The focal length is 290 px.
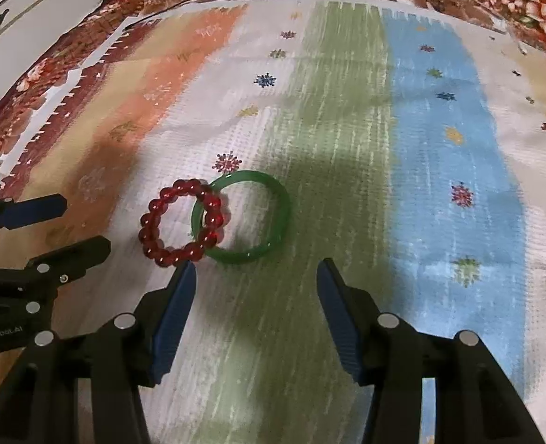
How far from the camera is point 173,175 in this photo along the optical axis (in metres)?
0.229

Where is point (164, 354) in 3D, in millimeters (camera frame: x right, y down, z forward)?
(-31, 40, 74)

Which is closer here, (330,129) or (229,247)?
(229,247)

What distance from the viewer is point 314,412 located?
0.138m

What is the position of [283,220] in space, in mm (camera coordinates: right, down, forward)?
(7, -1, 200)

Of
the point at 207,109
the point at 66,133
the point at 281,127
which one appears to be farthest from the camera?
the point at 66,133

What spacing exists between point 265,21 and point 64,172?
346 mm

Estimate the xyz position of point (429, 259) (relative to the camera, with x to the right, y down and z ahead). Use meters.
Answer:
(0.104, 0.027, 0.170)

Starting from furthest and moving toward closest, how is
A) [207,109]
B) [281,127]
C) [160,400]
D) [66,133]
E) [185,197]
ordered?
[66,133]
[207,109]
[281,127]
[185,197]
[160,400]

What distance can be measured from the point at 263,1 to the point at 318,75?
263mm

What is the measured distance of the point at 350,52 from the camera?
0.944 ft

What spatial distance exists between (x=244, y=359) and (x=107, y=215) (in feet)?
0.539

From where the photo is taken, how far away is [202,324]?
172mm

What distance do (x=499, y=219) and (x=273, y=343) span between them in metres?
0.188

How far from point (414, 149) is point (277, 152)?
0.115 metres

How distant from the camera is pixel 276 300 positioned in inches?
6.87

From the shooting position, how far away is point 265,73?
284 mm

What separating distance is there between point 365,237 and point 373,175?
5.2 cm

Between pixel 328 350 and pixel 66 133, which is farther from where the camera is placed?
pixel 66 133

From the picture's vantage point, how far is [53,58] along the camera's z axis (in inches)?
17.24

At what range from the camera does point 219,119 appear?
0.837ft

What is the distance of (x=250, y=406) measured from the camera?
0.471 ft

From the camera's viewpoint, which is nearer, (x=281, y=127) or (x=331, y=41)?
(x=281, y=127)
